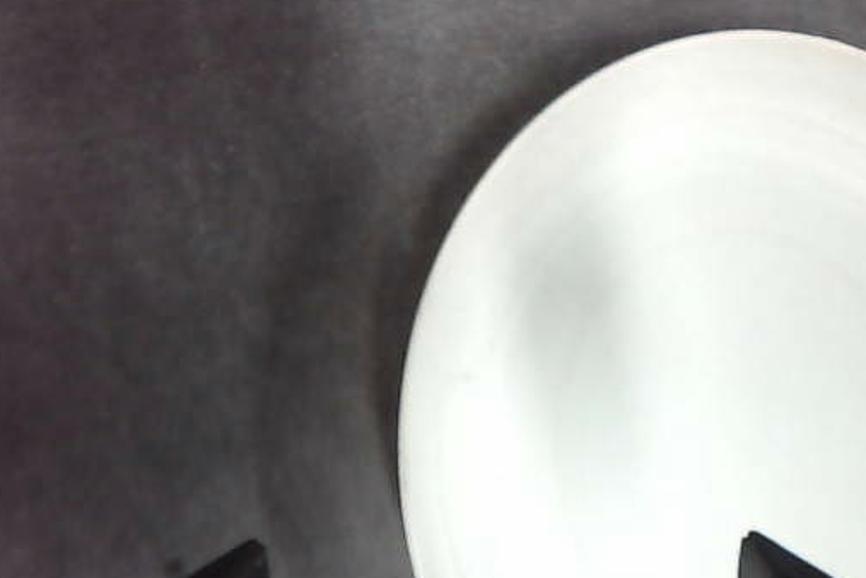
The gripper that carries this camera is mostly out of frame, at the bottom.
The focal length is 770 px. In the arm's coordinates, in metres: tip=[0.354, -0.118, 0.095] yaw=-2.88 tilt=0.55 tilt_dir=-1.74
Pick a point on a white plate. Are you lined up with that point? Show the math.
White plate: pixel (730, 301)
Going straight down, the gripper lands at: (452, 536)
Gap right in the image ≈ 0.078 m
Gap up in the image ≈ 0.060 m
Image right, in the arm's axes = (cos(yaw), sin(yaw)) = (cos(-2.88), sin(-2.88)) = (-0.966, -0.259)
Image up, in the arm's axes = (-sin(yaw), cos(yaw)) = (0.259, -0.966)
Move = gap right * image right + gap up * image up = 0.078 * (-0.966, -0.259) + 0.060 * (0.259, -0.966) = (-0.060, -0.078) m
New position = tip + move = (0.354, -0.118) + (-0.060, -0.078) = (0.294, -0.196) m
Length of the move = sqrt((-0.060)^2 + (-0.078)^2) = 0.098 m
Lined up (within 0.02 m)? 0.098 >= 0.02, so no
